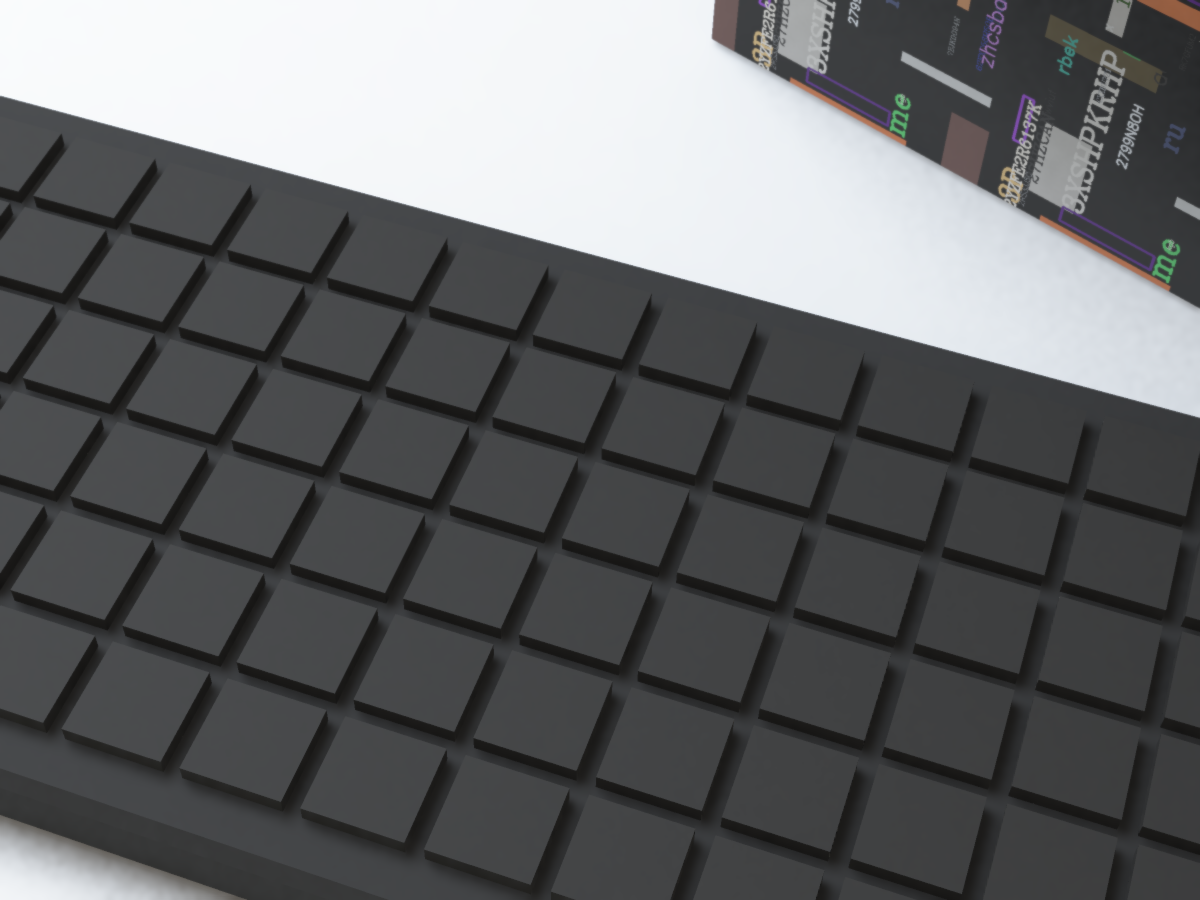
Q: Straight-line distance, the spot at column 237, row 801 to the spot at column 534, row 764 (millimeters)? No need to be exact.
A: 43
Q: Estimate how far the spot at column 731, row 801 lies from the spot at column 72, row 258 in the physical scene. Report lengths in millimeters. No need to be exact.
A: 152
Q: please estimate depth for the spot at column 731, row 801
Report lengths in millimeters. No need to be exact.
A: 291
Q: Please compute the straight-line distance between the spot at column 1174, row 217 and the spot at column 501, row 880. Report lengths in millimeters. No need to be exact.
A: 173
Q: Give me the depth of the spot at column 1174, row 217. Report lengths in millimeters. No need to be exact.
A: 363
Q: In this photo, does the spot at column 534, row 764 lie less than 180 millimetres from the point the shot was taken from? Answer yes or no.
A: no
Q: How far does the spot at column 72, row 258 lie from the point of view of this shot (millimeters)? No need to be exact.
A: 354
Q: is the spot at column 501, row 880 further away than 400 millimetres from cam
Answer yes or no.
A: no
